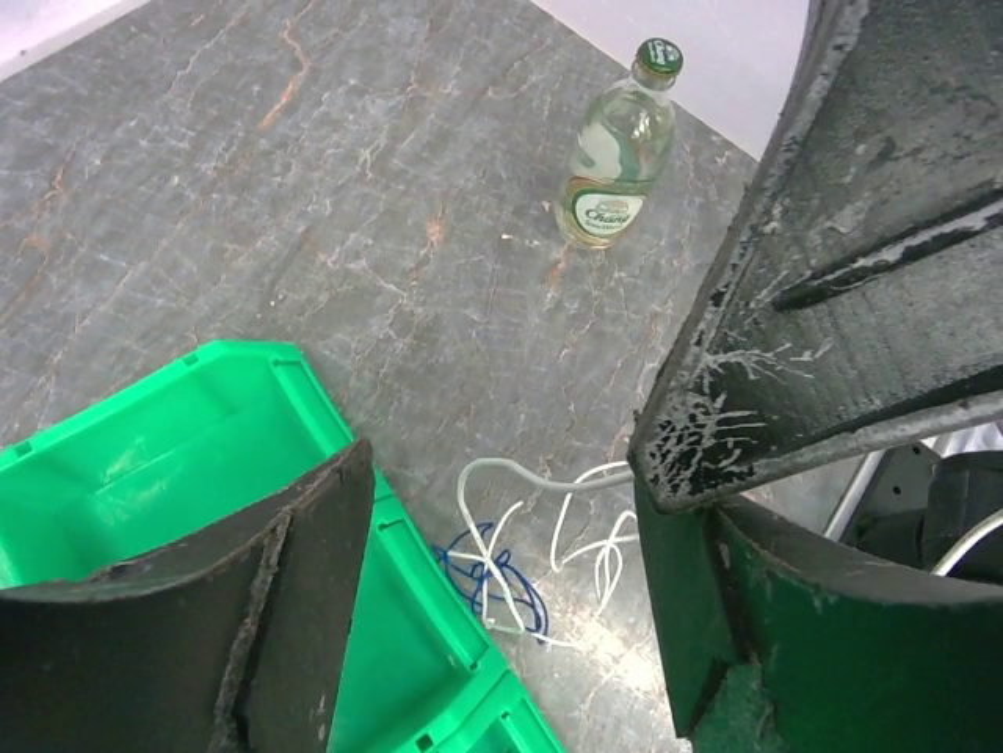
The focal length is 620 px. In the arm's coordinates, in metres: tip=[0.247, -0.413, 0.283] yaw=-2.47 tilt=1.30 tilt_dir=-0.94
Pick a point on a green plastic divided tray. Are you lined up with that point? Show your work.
Green plastic divided tray: pixel (110, 485)
Going straight down, the gripper lands at: (450, 581)
Error right in the image ~ -0.212 m
Error up in the image ~ 0.053 m
Image right, in the arm's axes = (cos(yaw), sin(yaw)) = (cos(-2.47), sin(-2.47)) = (-0.783, -0.622)
Image up, in the arm's axes = (-sin(yaw), cos(yaw)) = (0.622, -0.783)
Move = error right * image right + error up * image up = -0.212 * (-0.783, -0.622) + 0.053 * (0.622, -0.783) = (0.199, 0.090) m
Goal = tip + move = (0.247, -0.413) + (0.199, 0.090) = (0.446, -0.323) m
Distance to move = sqrt(0.199**2 + 0.090**2) = 0.218 m
Lined up (within 0.02 m)? 0.218 >= 0.02, so no
